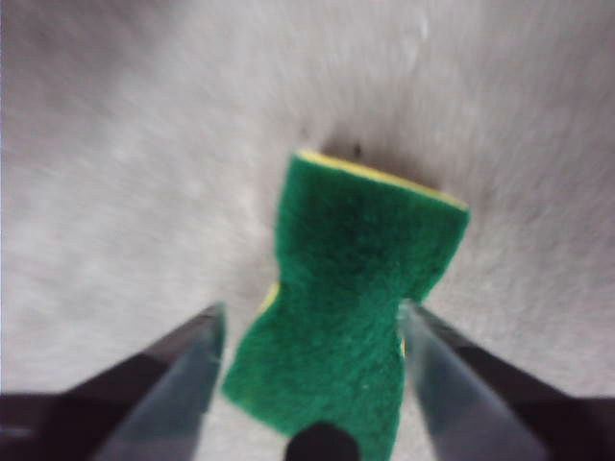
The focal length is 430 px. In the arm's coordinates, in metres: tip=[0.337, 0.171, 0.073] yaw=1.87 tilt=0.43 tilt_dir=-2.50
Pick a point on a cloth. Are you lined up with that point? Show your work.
Cloth: at (350, 299)
Going straight down, the gripper lands at: (323, 303)
Offset right in the picture ≈ 0.010 m
Offset up in the picture ≈ 0.002 m
Picture right, in the arm's axes = (cos(yaw), sin(yaw)) = (cos(1.87), sin(1.87)) = (-0.295, 0.956)
Picture up, in the arm's axes = (-sin(yaw), cos(yaw)) = (-0.956, -0.295)
Move = offset right × picture right + offset up × picture up = 0.010 × (-0.295, 0.956) + 0.002 × (-0.956, -0.295) = (-0.005, 0.009) m
Goal = tip + move = (0.337, 0.171) + (-0.005, 0.009) = (0.332, 0.180) m
Length of the move = √((-0.005)² + 0.009²) = 0.010 m
Lined up (within 0.02 m)? 0.010 < 0.02, so yes
